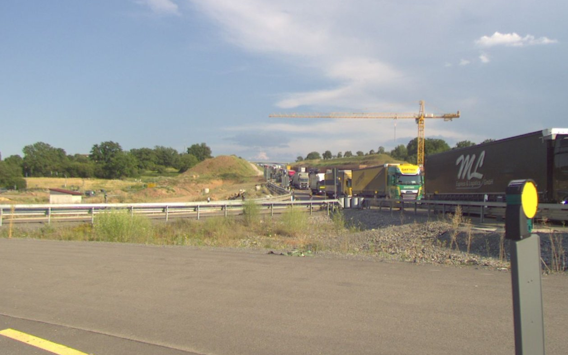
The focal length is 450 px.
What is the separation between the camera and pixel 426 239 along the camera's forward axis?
16563mm

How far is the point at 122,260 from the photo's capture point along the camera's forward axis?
9647 millimetres

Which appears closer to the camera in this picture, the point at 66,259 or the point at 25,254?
the point at 66,259

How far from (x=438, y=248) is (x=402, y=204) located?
1558cm

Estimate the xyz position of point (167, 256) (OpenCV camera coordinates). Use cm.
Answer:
(-259, 172, 1011)

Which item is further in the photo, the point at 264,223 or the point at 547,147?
the point at 264,223

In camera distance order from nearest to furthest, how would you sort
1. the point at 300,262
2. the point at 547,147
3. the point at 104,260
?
the point at 300,262 → the point at 104,260 → the point at 547,147

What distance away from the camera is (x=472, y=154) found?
2577cm

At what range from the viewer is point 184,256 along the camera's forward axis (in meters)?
9.84

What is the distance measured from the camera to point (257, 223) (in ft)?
93.5

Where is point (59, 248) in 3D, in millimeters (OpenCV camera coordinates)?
(-5702, 1757, 11619)

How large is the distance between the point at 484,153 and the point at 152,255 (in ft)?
66.9

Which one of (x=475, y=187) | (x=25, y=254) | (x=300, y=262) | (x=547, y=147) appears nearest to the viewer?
(x=300, y=262)

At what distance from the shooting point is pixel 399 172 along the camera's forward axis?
39628 millimetres

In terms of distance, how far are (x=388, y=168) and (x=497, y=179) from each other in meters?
18.8

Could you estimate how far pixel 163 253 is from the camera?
10401 mm

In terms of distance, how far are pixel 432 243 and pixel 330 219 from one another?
1737cm

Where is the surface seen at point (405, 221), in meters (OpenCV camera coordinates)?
(6.30, 2.22, 23.11)

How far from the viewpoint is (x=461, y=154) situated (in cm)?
2716

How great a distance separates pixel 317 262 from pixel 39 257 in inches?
244

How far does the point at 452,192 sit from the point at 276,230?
11.8m

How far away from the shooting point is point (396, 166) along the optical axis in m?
39.9
